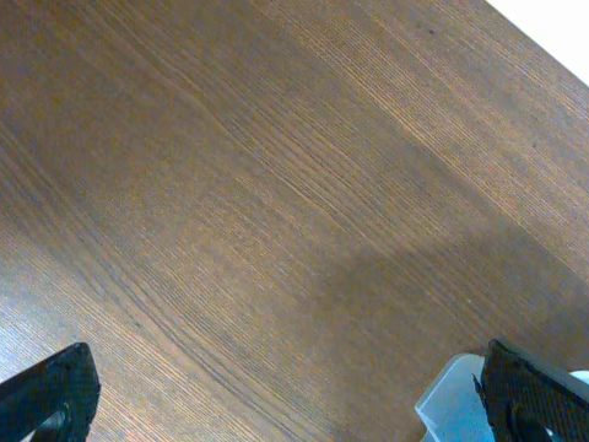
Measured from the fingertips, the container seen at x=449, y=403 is 0.298 metres away.
